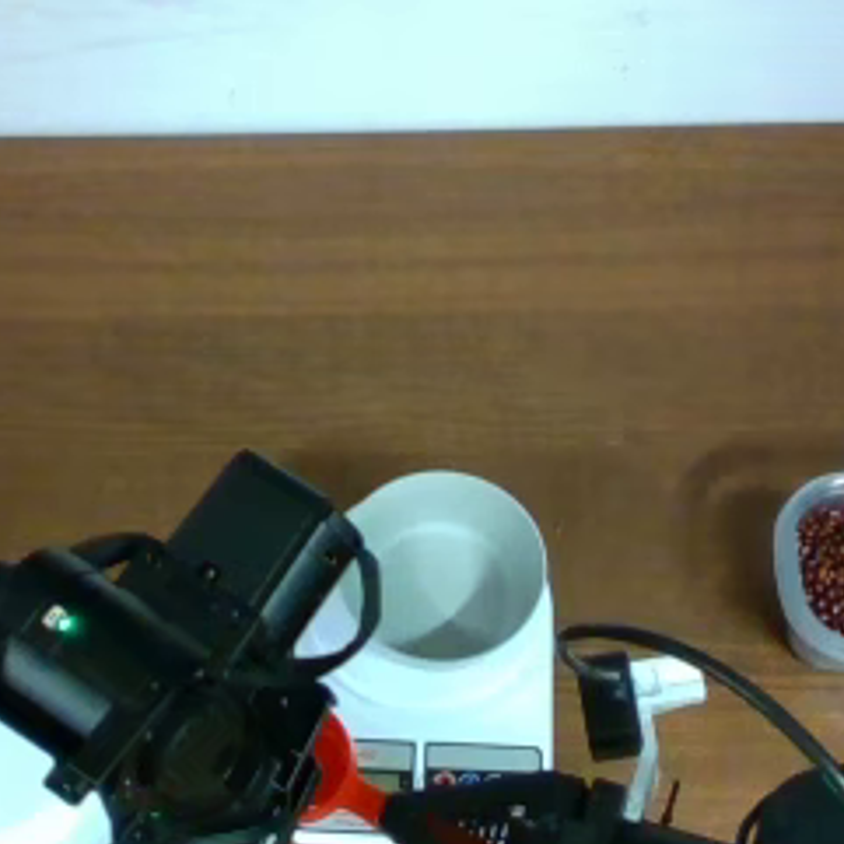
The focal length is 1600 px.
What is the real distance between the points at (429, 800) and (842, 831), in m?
0.182
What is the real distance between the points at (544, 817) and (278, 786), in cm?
11.2
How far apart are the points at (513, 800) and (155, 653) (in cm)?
24.1
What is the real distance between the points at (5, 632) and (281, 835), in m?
0.203
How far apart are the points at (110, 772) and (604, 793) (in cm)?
24.9
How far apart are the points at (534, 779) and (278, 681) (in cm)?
11.5
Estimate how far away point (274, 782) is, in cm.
63.2
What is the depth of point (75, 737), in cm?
46.2
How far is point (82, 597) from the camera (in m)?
0.484
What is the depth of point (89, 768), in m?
0.458
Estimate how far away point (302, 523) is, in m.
0.540
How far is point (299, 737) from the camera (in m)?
0.643
